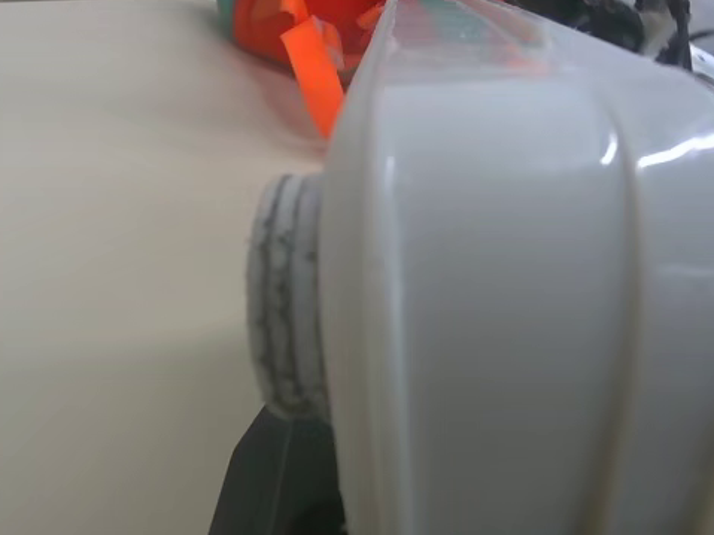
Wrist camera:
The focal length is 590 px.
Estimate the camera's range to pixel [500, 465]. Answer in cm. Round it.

5 centimetres

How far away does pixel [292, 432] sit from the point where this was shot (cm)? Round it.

7 centimetres

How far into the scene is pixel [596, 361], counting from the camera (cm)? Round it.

5 centimetres

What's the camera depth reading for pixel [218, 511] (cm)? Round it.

6 centimetres

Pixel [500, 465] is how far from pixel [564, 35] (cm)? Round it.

6 centimetres

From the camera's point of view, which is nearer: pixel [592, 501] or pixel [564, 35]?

Pixel [592, 501]

